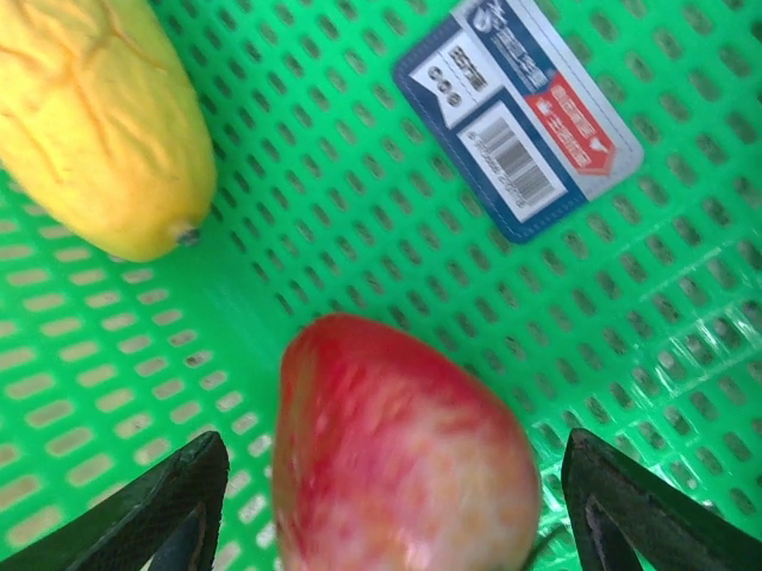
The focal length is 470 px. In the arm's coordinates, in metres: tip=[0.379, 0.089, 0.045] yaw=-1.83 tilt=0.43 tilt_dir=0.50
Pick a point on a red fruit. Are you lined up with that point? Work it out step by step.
Red fruit: pixel (399, 452)
Going straight down, the gripper lands at: (395, 456)
Error right in the picture ≈ 0.002 m
Error up in the picture ≈ 0.001 m
Picture right, in the arm's axes = (cos(yaw), sin(yaw)) = (cos(-1.83), sin(-1.83)) = (-0.256, -0.967)
Picture up, in the arm's axes = (-sin(yaw), cos(yaw)) = (0.967, -0.256)
Move = error right · picture right + error up · picture up = 0.002 · (-0.256, -0.967) + 0.001 · (0.967, -0.256) = (0.000, -0.002) m
Target = tip + move = (0.379, 0.089) + (0.000, -0.002) = (0.379, 0.087) m
Distance to move = √(0.000² + (-0.002)²) = 0.002 m
Lined up (within 0.02 m)? 0.002 < 0.02, so yes
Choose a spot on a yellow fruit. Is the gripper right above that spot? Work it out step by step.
Yellow fruit: pixel (101, 119)
Going straight down, the gripper lands at: (395, 456)
Error right in the picture ≈ -0.061 m
Error up in the picture ≈ 0.069 m
Picture right, in the arm's axes = (cos(yaw), sin(yaw)) = (cos(-1.83), sin(-1.83)) = (-0.256, -0.967)
Picture up, in the arm's axes = (-sin(yaw), cos(yaw)) = (0.967, -0.256)
Move = error right · picture right + error up · picture up = -0.061 · (-0.256, -0.967) + 0.069 · (0.967, -0.256) = (0.082, 0.041) m
Target = tip + move = (0.379, 0.089) + (0.082, 0.041) = (0.461, 0.130) m
Distance to move = √(0.082² + 0.041²) = 0.092 m
Lined up (within 0.02 m)? 0.092 ≥ 0.02, so no
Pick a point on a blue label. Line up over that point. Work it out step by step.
Blue label: pixel (518, 113)
Going straight down, the gripper lands at: (395, 456)
Error right in the picture ≈ 0.020 m
Error up in the picture ≈ 0.072 m
Picture right, in the arm's axes = (cos(yaw), sin(yaw)) = (cos(-1.83), sin(-1.83)) = (-0.256, -0.967)
Picture up, in the arm's axes = (-sin(yaw), cos(yaw)) = (0.967, -0.256)
Move = error right · picture right + error up · picture up = 0.020 · (-0.256, -0.967) + 0.072 · (0.967, -0.256) = (0.065, -0.038) m
Target = tip + move = (0.379, 0.089) + (0.065, -0.038) = (0.444, 0.051) m
Distance to move = √(0.065² + (-0.038)²) = 0.075 m
Lined up before moving (within 0.02 m)? 0.075 ≥ 0.02, so no
